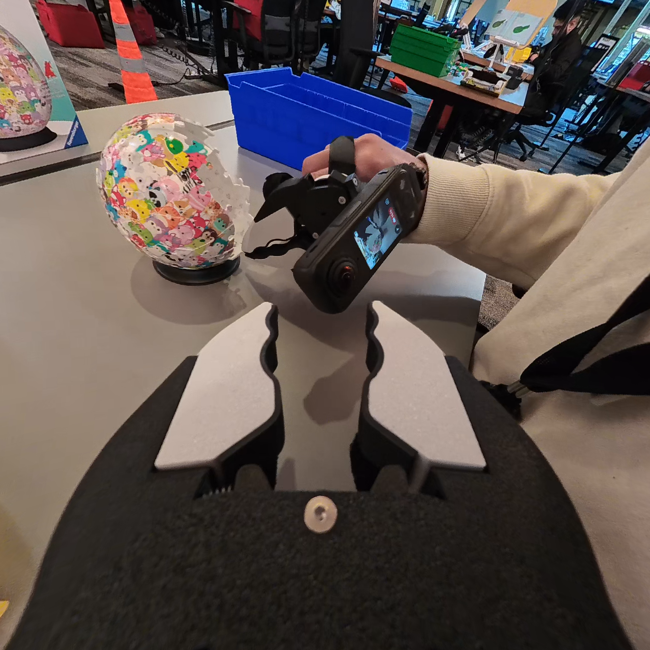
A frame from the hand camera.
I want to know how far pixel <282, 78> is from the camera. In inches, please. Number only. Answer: 22.1
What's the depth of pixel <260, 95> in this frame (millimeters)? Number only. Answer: 437
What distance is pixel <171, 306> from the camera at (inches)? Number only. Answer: 10.5
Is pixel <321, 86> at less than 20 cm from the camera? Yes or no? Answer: No
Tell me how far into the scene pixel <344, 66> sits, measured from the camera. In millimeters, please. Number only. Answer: 1663
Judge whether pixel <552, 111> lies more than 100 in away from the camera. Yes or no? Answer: Yes
